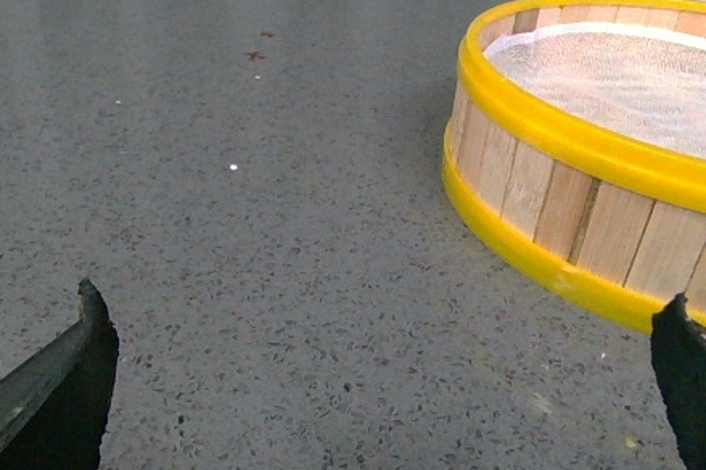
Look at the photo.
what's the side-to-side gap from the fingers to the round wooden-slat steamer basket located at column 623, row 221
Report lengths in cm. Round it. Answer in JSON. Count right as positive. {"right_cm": 9}
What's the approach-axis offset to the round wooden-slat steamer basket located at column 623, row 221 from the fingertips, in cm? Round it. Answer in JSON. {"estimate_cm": 11}
